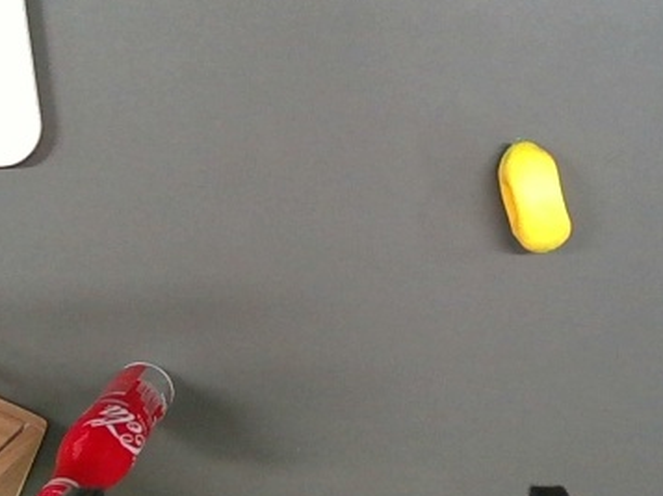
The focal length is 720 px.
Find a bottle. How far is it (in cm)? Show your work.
Location: (104, 441)
Edge pixels: (71, 429), (131, 467)
Size in the image = sqrt((131 - 71)^2 + (467 - 429)^2) = 71 px
Physical size: about 5.1 cm
Distance = focal length * physical size / size in the image = 720 * 5.1 / 71 = 51.7 cm
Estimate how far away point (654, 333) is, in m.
0.60
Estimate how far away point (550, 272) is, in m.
0.59
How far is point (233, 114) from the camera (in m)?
0.56
